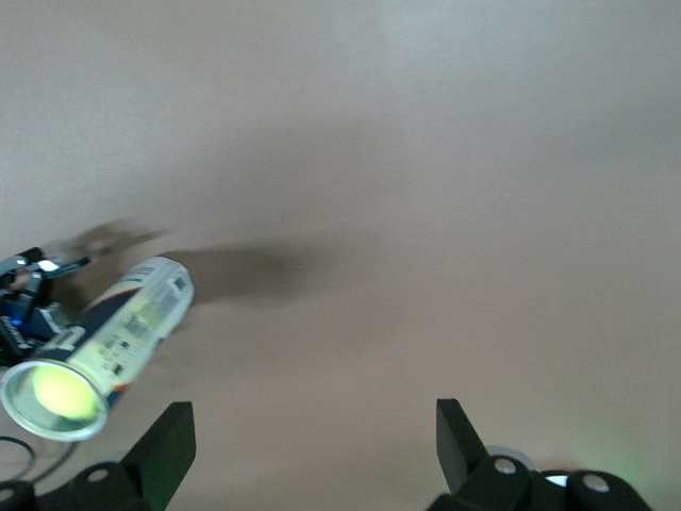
On which side, left or right, of the fingers is the tennis ball? Left
Distance from the jaw tips to the tennis ball along the approach axis? 142 mm
